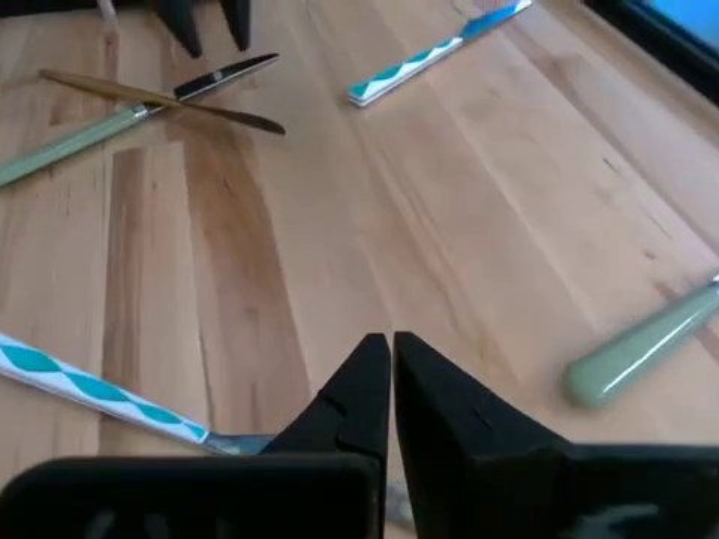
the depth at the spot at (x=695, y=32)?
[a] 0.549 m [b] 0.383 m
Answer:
b
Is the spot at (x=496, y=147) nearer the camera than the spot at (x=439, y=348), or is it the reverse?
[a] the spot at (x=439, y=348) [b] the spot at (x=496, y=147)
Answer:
a
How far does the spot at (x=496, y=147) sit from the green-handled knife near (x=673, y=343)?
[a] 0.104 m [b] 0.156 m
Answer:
b
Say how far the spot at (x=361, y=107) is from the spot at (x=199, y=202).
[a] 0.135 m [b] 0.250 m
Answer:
a
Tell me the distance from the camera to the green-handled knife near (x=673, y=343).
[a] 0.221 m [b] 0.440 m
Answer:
a
